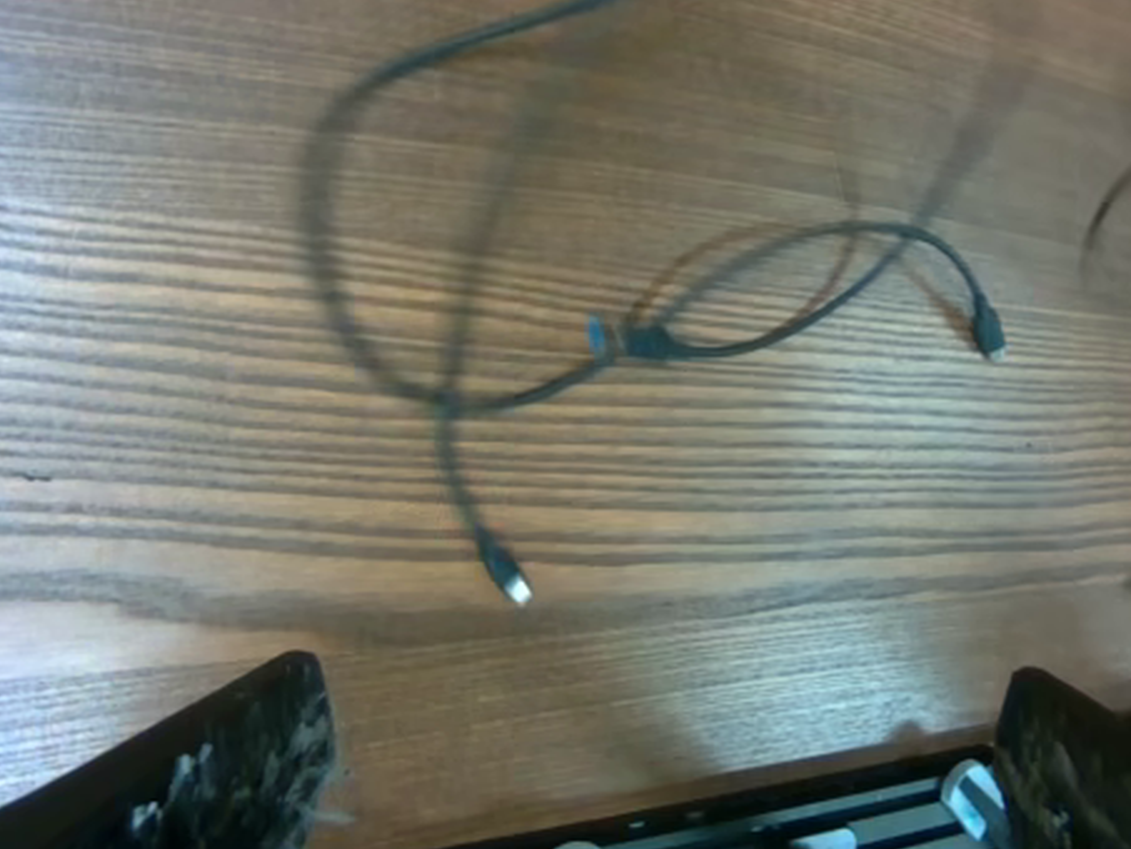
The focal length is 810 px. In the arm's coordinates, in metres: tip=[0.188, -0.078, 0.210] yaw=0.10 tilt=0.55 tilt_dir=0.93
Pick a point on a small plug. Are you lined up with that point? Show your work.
Small plug: at (987, 323)
Where the gripper would land: (439, 470)
Offset right in the image ≈ 0.264 m
Offset up in the image ≈ 0.062 m
Image right, in the arm's axes = (cos(yaw), sin(yaw)) = (cos(0.10), sin(0.10)) = (0.995, 0.100)
Image up, in the arm's axes = (-sin(yaw), cos(yaw)) = (-0.100, 0.995)
Move = offset right × image right + offset up × image up = 0.264 × (0.995, 0.100) + 0.062 × (-0.100, 0.995) = (0.256, 0.088) m
Goal = tip + move = (0.188, -0.078) + (0.256, 0.088) = (0.444, 0.010) m
Distance to move = √(0.256² + 0.088²) = 0.271 m
Lined up (within 0.02 m)? 0.271 ≥ 0.02, so no
